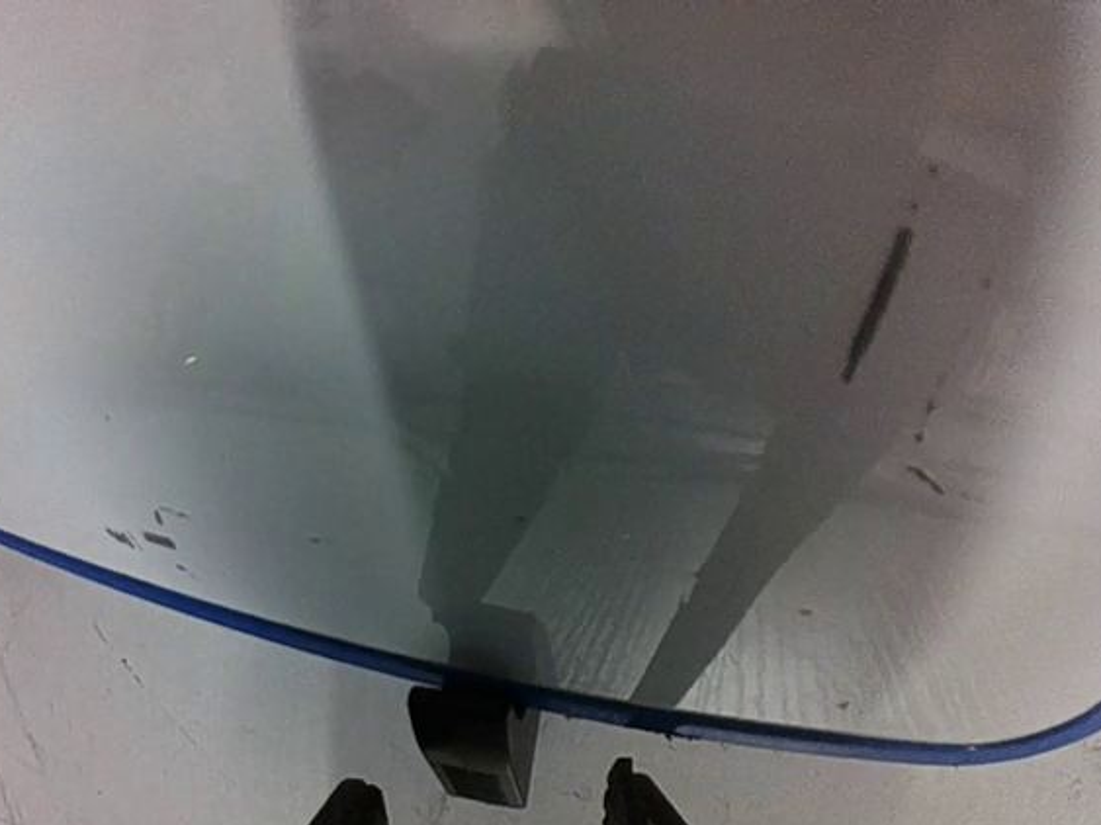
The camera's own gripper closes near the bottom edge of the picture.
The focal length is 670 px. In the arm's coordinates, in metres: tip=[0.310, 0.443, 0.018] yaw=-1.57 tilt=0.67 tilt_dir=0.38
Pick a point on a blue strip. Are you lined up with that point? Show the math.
Blue strip: at (437, 673)
Going straight down, the gripper lands at: (531, 775)
Offset right in the image ≈ -0.008 m
Offset up in the image ≈ 0.022 m
Image right, in the arm's axes = (cos(yaw), sin(yaw)) = (cos(-1.57), sin(-1.57)) = (0.001, -1.000)
Image up, in the arm's axes = (-sin(yaw), cos(yaw)) = (1.000, 0.001)
Move = offset right × image right + offset up × image up = -0.008 × (0.001, -1.000) + 0.022 × (1.000, 0.001) = (0.022, 0.008) m
New position = tip + move = (0.310, 0.443) + (0.022, 0.008) = (0.332, 0.451) m
Length of the move = √(0.022² + 0.008²) = 0.023 m
Lined up (within 0.02 m)? 0.023 ≥ 0.02, so no
